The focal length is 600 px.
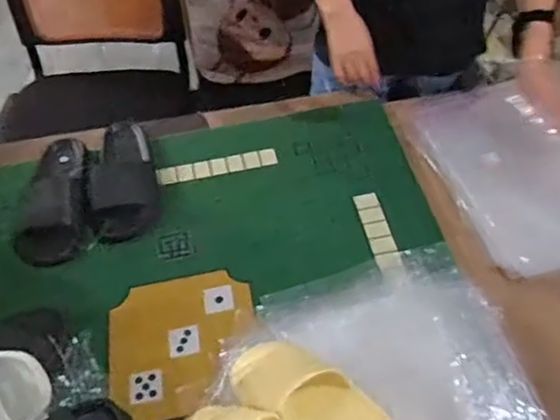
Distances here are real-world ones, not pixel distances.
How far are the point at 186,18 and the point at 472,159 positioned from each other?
813 mm

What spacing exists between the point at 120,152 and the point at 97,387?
0.409m

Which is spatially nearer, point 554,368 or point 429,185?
point 554,368

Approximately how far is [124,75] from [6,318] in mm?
842

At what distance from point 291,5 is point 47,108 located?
0.670 m

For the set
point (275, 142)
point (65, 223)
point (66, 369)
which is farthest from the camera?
point (275, 142)

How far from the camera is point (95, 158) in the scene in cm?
103.9

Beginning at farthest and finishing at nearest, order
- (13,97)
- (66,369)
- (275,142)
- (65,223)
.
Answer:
(13,97) → (275,142) → (65,223) → (66,369)

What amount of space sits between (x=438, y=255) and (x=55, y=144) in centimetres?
68.5

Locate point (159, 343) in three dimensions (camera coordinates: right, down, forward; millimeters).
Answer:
(-170, 186, 871)

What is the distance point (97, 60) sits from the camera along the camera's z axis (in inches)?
84.53

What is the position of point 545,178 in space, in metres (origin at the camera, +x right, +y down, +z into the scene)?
(0.433, -0.054, 0.980)

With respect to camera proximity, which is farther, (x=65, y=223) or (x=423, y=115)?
(x=423, y=115)

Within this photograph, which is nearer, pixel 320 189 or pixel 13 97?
pixel 320 189

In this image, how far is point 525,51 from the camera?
1016mm

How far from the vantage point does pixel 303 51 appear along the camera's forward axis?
1449mm

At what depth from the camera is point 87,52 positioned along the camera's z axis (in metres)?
2.105

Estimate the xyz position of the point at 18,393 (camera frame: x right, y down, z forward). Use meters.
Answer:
(-0.308, 0.213, 0.731)

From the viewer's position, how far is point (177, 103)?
1.528 m

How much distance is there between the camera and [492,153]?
1020 millimetres

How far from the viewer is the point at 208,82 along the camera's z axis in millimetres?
1517

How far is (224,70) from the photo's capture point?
149.0 cm

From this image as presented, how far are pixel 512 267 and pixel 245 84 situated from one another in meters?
0.833
